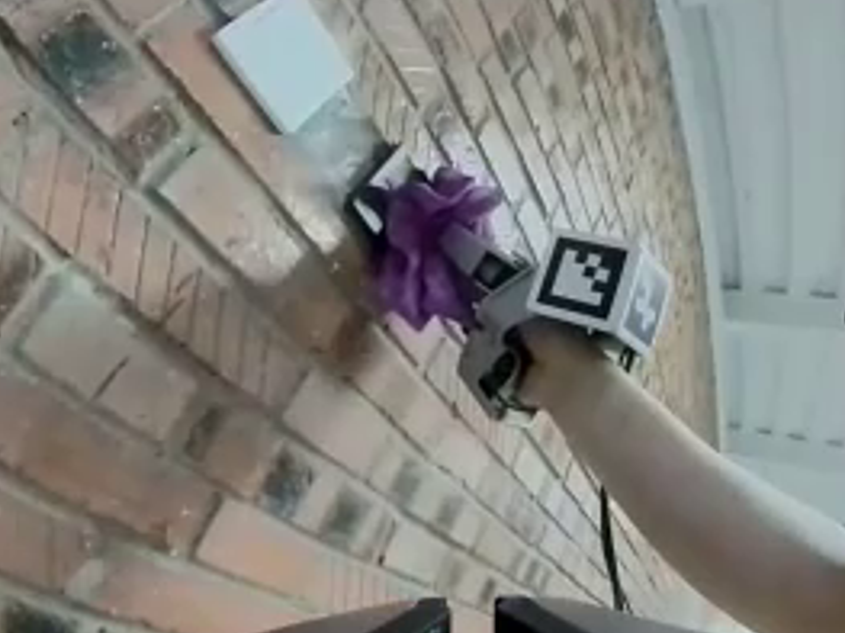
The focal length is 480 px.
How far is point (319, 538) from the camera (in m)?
0.407
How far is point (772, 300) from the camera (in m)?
2.065
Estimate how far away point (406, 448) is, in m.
0.486
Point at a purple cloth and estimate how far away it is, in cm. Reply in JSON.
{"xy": [419, 284], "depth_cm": 42.8}
